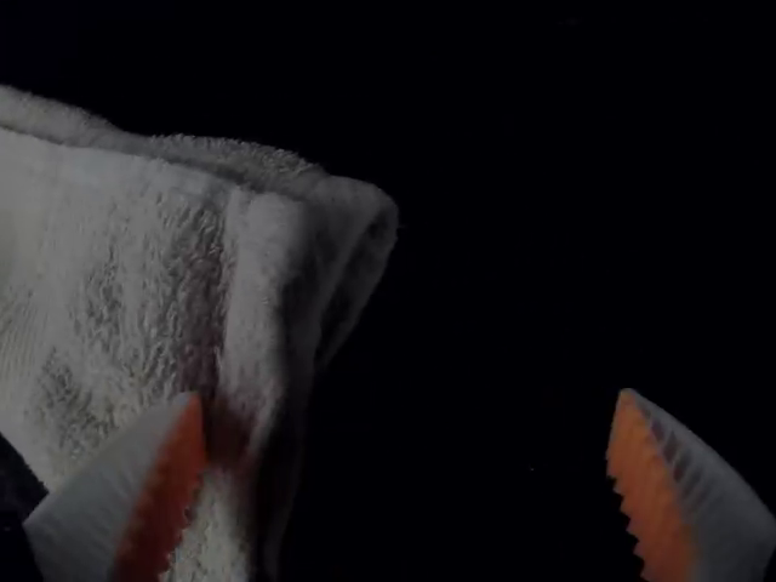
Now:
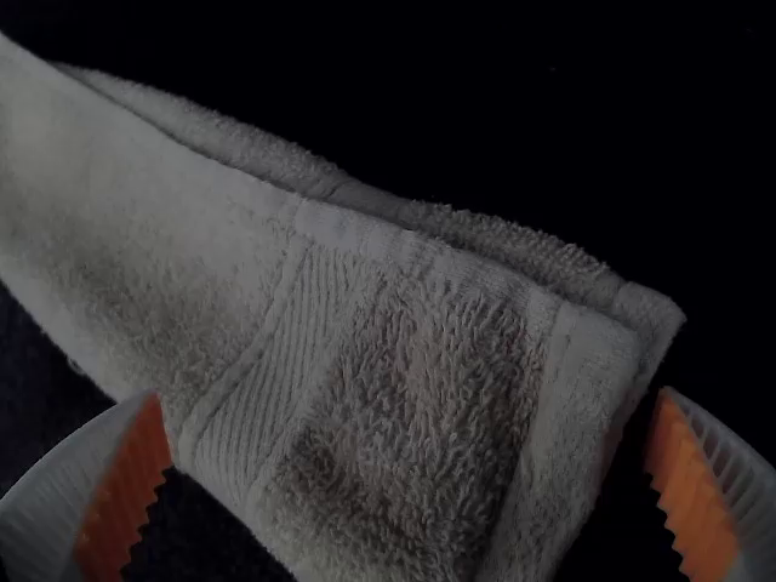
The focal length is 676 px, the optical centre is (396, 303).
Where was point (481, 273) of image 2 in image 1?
[188, 180]
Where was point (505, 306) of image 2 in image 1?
[205, 207]
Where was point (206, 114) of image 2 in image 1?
[18, 96]
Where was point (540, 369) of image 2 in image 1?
[234, 263]
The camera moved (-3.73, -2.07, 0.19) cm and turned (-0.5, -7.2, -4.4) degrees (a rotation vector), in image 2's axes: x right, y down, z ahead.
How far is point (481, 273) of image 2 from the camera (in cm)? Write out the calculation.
In image 1: (188, 180)
Lens distortion: too large to triangulate
Depth by eye: about 12.1 cm
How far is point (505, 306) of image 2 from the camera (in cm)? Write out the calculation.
In image 1: (205, 207)
Lens distortion: too large to triangulate
Depth by eye: about 11.8 cm
